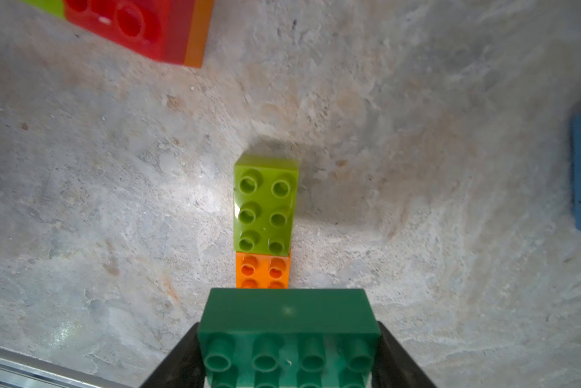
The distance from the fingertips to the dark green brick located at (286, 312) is 0.02 meters.
